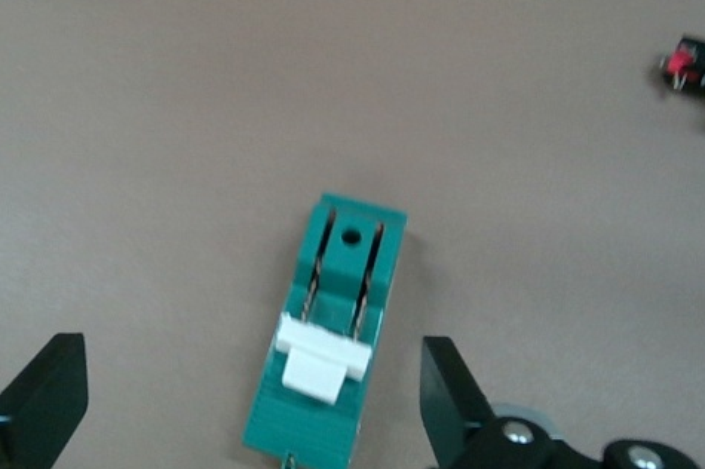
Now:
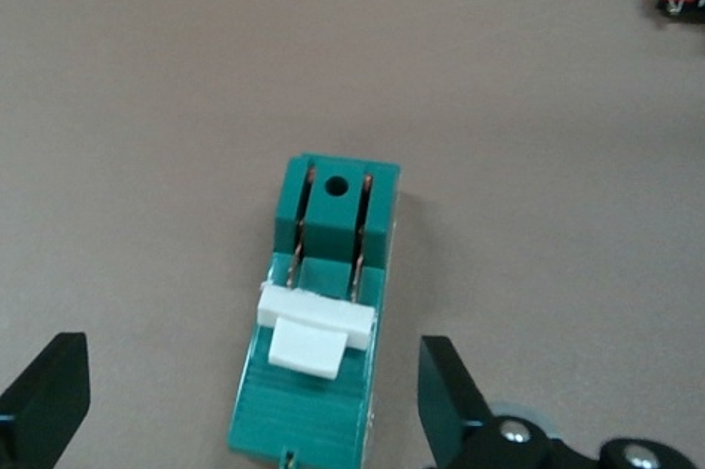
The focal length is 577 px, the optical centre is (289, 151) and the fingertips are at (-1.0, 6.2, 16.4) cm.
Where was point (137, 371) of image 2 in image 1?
[167, 364]
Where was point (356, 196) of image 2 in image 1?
[368, 246]
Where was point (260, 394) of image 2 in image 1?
[272, 404]
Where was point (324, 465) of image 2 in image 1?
[317, 466]
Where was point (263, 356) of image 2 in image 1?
[277, 375]
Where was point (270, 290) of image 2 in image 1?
[287, 323]
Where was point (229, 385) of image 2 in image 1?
[245, 386]
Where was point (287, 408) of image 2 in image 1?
[292, 419]
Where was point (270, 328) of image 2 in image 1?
[285, 354]
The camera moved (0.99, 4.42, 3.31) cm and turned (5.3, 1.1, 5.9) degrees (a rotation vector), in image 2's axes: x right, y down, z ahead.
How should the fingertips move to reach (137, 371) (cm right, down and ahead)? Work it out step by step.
Same point in image 1: (167, 364)
Lens distortion: small
Corrected for the turn = (167, 364) rotated by (-5.3, -1.1, -5.9) degrees = (177, 441)
Parallax in y = 441 - 371 = 70 px
Pixels from centre = 441 - 151 = 290 px
Depth = (focal length * move down - pixels from centre * move ahead) / parallax = (577 * 4.42 - 290 * 3.31) / 70 = (2550.34 - 959.9) / 70 = 1590.44 / 70 = 22.7 cm
Right of the camera = (x - centre x) * depth / focal length = (137 - 289) * 22.7 / 577 = -6.0 cm
Down from the camera = (y - centre y) * depth / focal length = (371 - 151) * 22.7 / 577 = 8.7 cm
Offset = (right, down, depth) - fingertips = (-6.0, 8.7, 22.7) - (-1.0, 6.2, 16.4) = (-5.0, 2.5, 6.3) cm
Would the fingertips close on that exact spot? no
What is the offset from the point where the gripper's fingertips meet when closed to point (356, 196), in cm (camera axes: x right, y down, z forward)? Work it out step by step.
Same point in image 1: (368, 246)
Lens distortion: small
Corrected for the turn = (368, 246) rotated by (-5.3, -1.1, -5.9) degrees = (370, 293)
Parallax in y = 293 - 196 = 97 px
Pixels from centre = 293 - 151 = 142 px
Depth = (focal length * move down - pixels from centre * move ahead) / parallax = (577 * 4.42 - 142 * 3.31) / 97 = (2550.34 - 470.02) / 97 = 2080.32 / 97 = 21.4 cm
Right of the camera = (x - centre x) * depth / focal length = (356 - 289) * 21.4 / 577 = 2.5 cm
Down from the camera = (y - centre y) * depth / focal length = (196 - 151) * 21.4 / 577 = 1.7 cm
Offset = (right, down, depth) - fingertips = (2.5, 1.7, 21.4) - (-1.0, 6.2, 16.4) = (3.5, -4.5, 5.0) cm
Would the fingertips close on that exact spot? no
